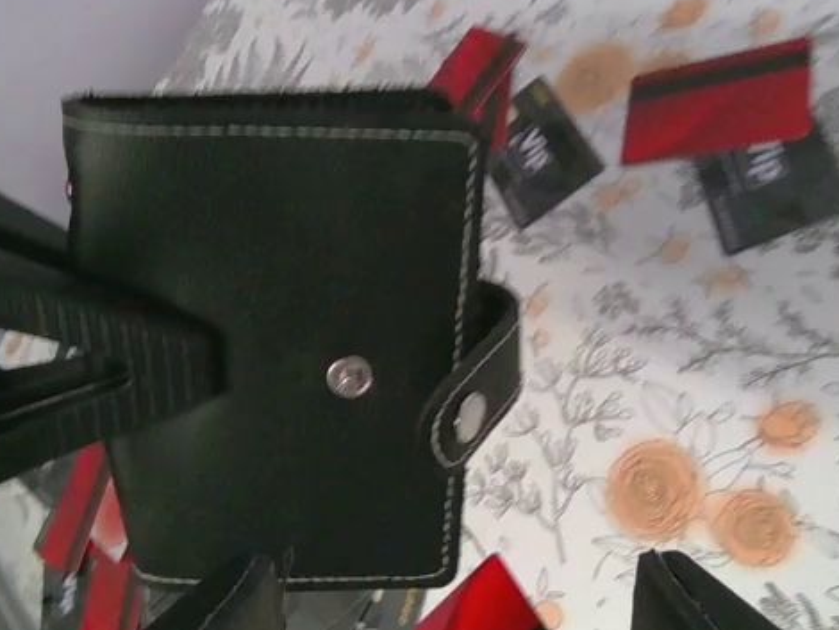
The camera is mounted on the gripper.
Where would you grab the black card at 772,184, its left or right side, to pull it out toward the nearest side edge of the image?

right

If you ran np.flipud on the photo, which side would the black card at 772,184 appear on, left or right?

right

